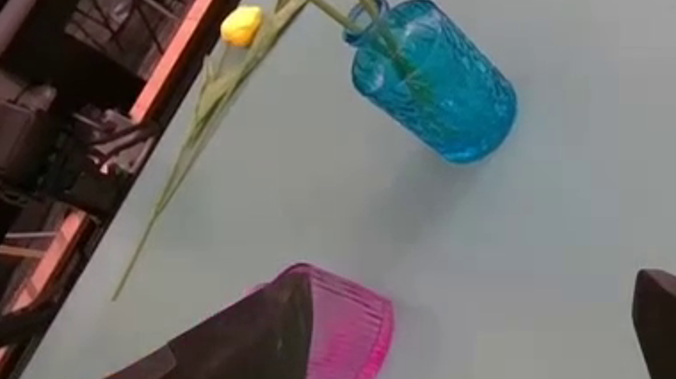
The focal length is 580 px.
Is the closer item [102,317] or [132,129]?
[102,317]

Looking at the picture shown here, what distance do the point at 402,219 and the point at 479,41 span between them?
0.135 m

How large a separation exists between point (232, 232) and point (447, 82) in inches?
10.35

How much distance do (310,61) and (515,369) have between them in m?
0.349

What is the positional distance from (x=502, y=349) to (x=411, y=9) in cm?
18.6

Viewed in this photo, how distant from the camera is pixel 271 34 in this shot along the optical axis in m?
0.604

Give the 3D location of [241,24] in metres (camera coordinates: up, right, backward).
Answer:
(0.174, -0.098, -0.632)

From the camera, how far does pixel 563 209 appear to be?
29.4cm

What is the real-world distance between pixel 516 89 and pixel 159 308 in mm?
363

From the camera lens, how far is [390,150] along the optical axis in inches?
16.15

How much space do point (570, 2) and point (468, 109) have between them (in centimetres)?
10.5

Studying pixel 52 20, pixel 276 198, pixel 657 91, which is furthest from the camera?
pixel 52 20

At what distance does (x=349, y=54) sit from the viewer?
499 millimetres

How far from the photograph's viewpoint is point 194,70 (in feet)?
2.291

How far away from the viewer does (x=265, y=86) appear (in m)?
0.573

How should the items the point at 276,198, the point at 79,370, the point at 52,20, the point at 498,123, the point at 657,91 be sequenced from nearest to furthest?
the point at 657,91, the point at 498,123, the point at 276,198, the point at 79,370, the point at 52,20

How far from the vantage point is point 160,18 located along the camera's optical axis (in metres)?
3.373

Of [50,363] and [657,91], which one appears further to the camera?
[50,363]

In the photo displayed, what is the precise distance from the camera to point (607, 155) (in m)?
0.288

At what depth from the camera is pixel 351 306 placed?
32.2 centimetres

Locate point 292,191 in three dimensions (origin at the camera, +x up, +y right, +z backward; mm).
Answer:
(-1, -34, -472)

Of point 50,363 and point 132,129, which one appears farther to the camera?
point 132,129

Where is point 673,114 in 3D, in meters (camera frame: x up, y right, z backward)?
(0.038, 0.171, -0.271)
